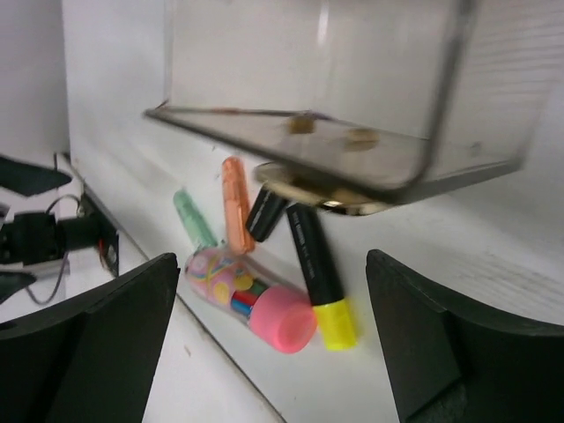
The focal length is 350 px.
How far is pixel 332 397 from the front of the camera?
27.1 cm

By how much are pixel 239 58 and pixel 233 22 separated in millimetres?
30

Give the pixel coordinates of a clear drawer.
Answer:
[308, 149]

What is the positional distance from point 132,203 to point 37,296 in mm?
529

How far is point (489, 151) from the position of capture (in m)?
0.164

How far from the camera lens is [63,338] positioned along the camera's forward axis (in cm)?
7.2

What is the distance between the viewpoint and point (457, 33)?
16.5 cm

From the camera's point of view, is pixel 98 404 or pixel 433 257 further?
pixel 433 257

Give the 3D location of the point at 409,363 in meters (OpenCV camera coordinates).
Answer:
(0.036, 0.043, 0.099)

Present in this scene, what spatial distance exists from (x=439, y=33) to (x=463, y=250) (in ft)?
0.363

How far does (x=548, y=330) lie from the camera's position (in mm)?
61

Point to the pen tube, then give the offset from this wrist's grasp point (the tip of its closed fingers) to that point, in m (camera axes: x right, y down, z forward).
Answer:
(251, 304), offset (-0.019, 0.049, 0.113)

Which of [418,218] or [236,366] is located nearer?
[418,218]

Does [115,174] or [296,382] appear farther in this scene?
[115,174]

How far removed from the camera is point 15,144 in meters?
0.765

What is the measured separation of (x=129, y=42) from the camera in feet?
1.421

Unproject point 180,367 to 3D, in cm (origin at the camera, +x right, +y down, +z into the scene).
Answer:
(-14.5, 21.5, 48.4)

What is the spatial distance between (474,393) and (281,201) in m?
0.208

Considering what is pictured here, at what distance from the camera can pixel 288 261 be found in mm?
282
